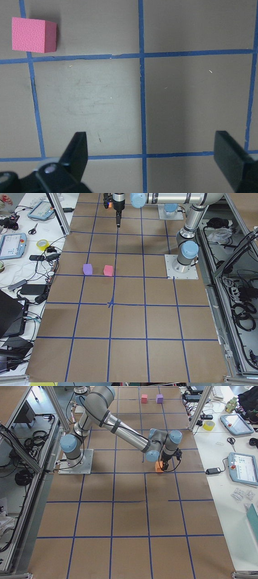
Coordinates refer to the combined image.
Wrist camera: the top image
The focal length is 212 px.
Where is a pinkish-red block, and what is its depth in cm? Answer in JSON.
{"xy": [33, 34], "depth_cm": 38.3}
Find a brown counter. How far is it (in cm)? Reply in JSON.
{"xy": [195, 107], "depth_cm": 47.7}
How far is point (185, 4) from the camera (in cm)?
42.9
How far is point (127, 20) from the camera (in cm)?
43.6
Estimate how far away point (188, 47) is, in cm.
44.7
